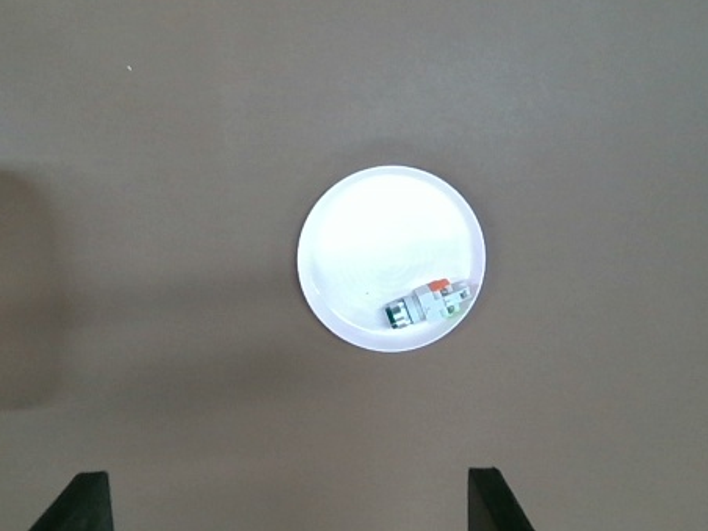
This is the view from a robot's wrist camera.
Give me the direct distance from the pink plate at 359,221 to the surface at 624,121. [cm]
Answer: 27.6
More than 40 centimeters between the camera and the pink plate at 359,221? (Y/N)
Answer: Y.
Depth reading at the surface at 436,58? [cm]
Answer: 59.0
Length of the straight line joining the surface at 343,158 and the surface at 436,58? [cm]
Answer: 13.2
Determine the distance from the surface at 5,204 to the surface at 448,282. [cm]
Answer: 46.1
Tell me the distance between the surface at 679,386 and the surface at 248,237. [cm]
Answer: 47.0
